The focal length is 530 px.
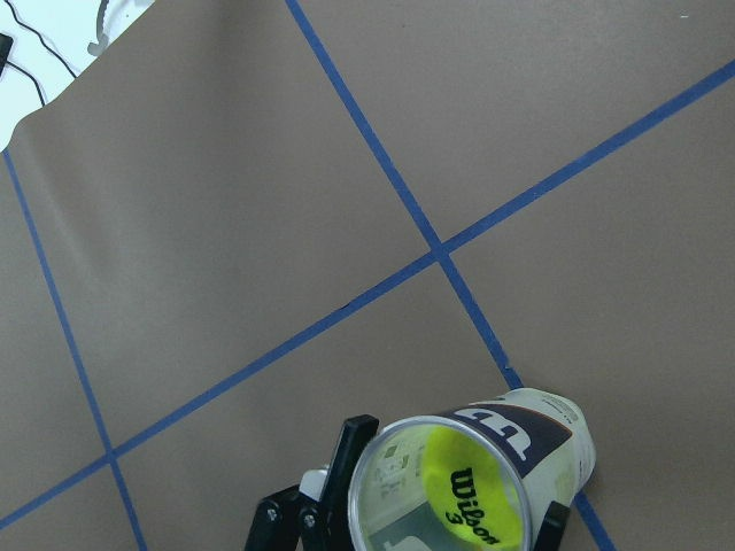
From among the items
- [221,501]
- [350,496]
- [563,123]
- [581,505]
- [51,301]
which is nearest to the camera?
[350,496]

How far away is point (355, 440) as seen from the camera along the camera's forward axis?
0.725ft

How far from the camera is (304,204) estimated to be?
48.1 centimetres

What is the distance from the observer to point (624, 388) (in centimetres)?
37.2

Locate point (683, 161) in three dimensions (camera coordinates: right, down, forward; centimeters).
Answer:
(22.0, -7.8, 36.8)

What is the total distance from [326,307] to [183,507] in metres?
0.245

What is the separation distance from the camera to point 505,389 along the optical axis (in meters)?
0.403

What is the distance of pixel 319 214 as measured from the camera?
0.475 m

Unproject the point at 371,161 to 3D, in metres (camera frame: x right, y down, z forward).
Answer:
(0.003, -0.097, 0.459)

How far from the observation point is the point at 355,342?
452mm

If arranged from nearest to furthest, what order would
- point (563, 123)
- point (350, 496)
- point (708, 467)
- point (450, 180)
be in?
point (350, 496)
point (708, 467)
point (563, 123)
point (450, 180)

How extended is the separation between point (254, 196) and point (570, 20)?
0.305 m

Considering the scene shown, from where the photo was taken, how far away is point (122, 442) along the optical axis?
54.2 centimetres

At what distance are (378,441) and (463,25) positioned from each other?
35.6 centimetres

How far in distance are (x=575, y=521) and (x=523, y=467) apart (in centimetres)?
21.5

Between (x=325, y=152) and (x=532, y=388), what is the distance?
0.872 ft

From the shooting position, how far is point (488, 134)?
1.384 feet

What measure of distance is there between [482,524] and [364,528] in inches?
1.95

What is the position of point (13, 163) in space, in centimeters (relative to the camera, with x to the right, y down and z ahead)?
(-43.0, -13.4, 64.0)

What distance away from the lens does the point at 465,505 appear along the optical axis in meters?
0.226

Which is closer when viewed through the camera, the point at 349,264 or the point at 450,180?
the point at 450,180

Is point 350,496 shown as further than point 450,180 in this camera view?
No

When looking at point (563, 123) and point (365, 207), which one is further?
point (365, 207)
